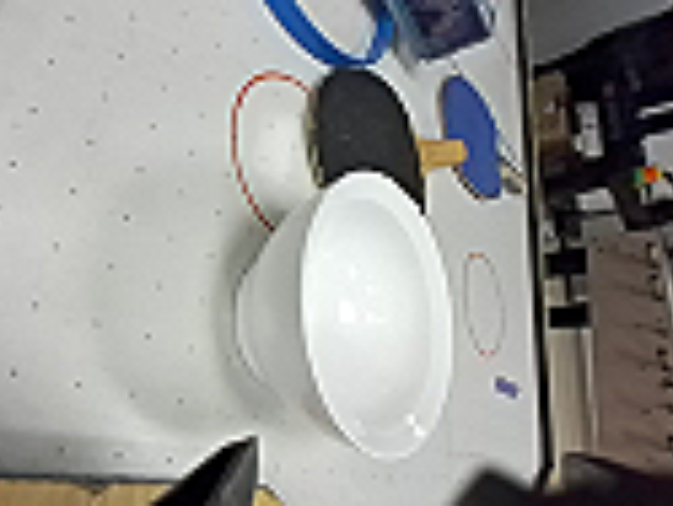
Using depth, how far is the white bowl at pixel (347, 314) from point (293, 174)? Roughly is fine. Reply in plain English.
Measured in 3D, the distance from the white bowl at pixel (347, 314) to point (293, 174) is 10 centimetres.

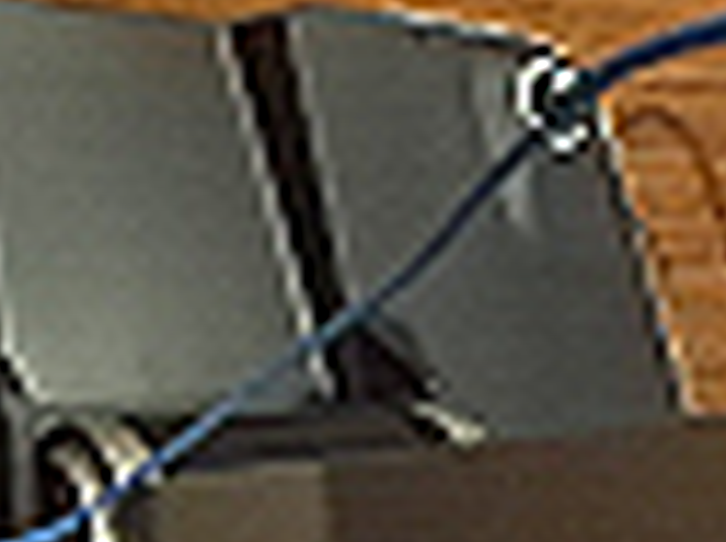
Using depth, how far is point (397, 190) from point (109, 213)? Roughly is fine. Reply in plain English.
Measured in 3D, the distance from point (397, 190) to point (109, 213) is 16 centimetres.

